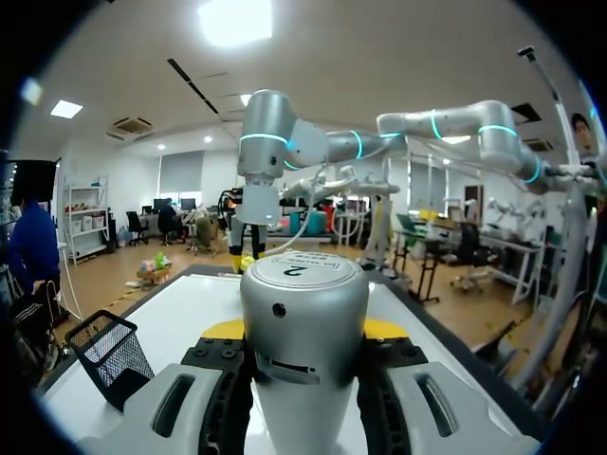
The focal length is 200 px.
Measured from the camera, the farther of the surface at [174, 122] and the surface at [291, 153] is the surface at [174, 122].
The surface at [286, 233] has a depth from the camera of 1.53 m.
Checking the surface at [182, 214] against the surface at [461, 308], the farther from the camera turns out to be the surface at [182, 214].
Measured from the camera, the surface at [355, 64] is 1.63 m away.
The estimated depth of the surface at [434, 165] from the camera is 3.90 m.
